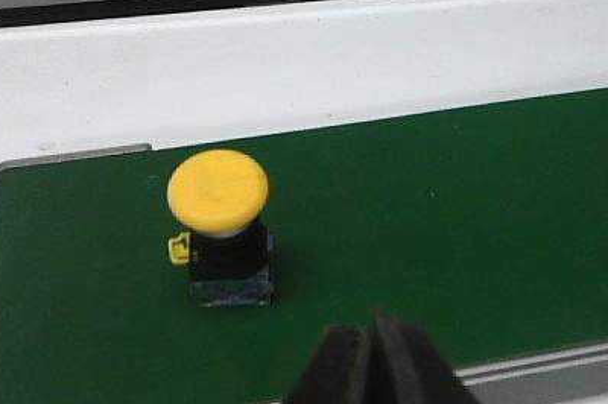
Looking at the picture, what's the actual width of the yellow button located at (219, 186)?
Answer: Somewhere near 38 millimetres.
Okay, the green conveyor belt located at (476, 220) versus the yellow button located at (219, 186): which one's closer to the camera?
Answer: The yellow button is closest.
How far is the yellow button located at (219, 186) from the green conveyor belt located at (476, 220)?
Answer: 137 millimetres or so.
